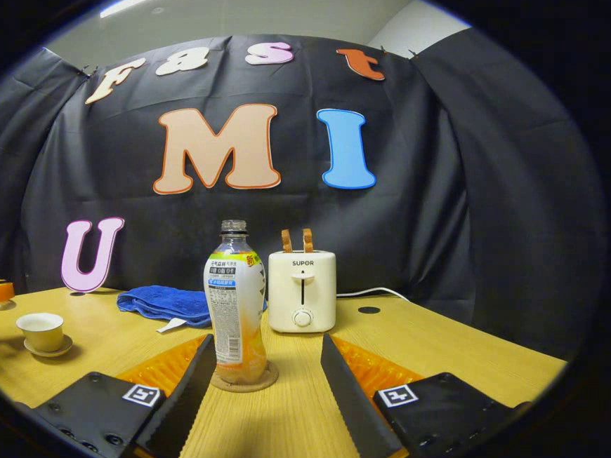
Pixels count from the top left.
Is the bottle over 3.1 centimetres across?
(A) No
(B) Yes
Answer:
B
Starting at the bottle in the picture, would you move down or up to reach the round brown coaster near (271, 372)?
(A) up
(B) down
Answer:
B
